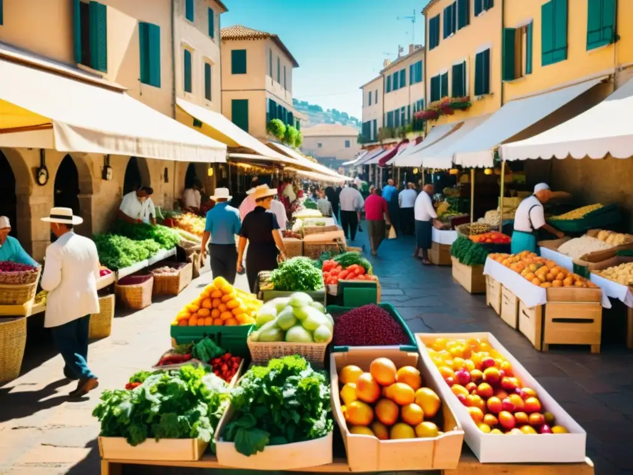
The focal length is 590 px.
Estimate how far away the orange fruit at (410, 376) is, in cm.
379.3
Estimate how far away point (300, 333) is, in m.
4.24
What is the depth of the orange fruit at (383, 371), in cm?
370.1
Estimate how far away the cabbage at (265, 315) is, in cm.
471.5
